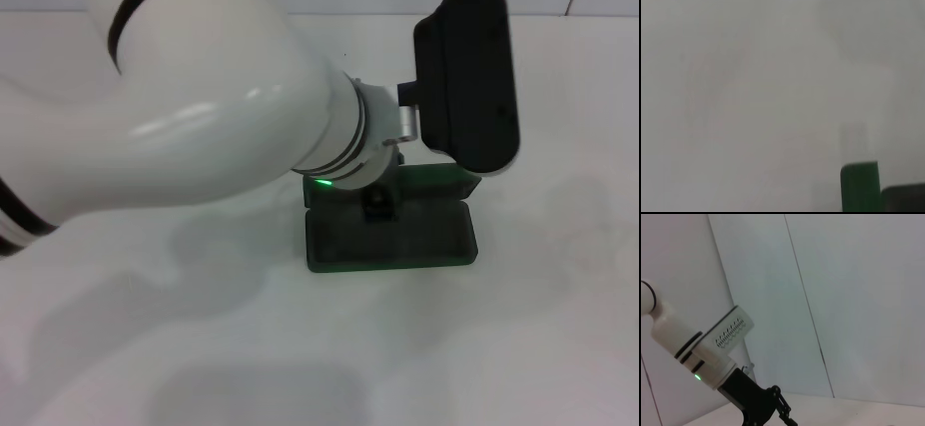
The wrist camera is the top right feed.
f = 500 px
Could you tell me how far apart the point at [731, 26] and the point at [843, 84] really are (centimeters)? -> approx 10.3 centimeters
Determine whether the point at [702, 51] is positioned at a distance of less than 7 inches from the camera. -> no
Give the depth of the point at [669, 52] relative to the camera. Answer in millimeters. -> 387 millimeters or so.
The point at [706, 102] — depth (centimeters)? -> The point at [706, 102] sits about 35.7 centimeters away.
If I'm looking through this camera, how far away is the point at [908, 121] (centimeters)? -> 29.1 centimeters or so.
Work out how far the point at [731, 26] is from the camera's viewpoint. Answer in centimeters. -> 36.8 centimeters.
